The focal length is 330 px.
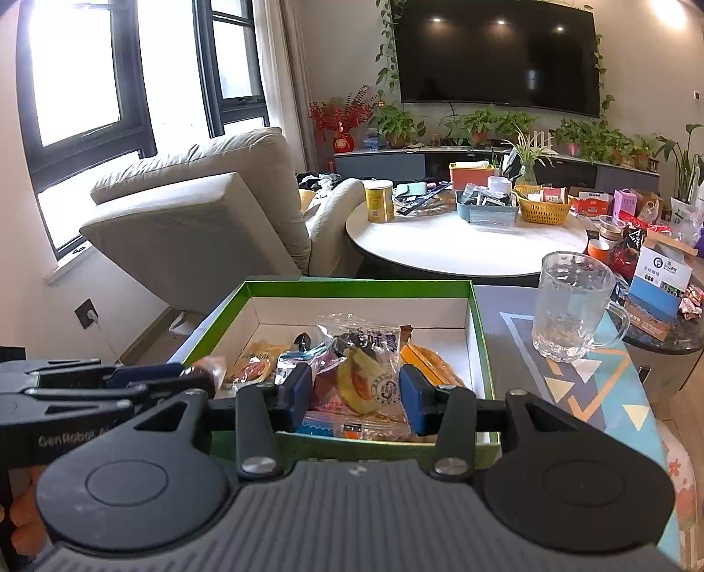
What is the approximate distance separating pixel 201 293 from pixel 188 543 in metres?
0.890

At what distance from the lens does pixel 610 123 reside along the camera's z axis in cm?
160.8

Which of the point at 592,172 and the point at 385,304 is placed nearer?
the point at 385,304

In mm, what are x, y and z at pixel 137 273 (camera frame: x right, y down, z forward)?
(-626, -56, 788)

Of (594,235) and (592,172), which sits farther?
(592,172)

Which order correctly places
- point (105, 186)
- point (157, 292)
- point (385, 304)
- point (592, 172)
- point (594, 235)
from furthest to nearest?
1. point (592, 172)
2. point (157, 292)
3. point (594, 235)
4. point (105, 186)
5. point (385, 304)

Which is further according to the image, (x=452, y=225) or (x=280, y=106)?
(x=280, y=106)

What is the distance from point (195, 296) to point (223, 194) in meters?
0.464

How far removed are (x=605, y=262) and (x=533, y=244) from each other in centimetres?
21.7

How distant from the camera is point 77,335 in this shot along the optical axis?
83.7 centimetres

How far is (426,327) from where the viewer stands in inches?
14.56

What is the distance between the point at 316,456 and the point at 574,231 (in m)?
0.915

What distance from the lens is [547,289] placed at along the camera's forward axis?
11.05 inches

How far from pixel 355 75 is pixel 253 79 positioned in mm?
738

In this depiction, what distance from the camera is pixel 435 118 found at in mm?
2060

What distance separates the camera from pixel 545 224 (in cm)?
81.1

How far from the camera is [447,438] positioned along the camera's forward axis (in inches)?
2.60

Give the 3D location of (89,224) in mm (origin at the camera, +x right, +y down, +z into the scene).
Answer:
(-660, -172, 599)

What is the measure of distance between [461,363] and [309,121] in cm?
231.9

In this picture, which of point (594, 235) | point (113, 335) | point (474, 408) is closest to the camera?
point (474, 408)

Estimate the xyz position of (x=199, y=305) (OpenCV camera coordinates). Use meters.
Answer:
(-0.473, 0.037, 0.911)

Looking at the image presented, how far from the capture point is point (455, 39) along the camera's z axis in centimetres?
166.1

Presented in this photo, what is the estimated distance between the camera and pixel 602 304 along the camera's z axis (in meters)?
0.246
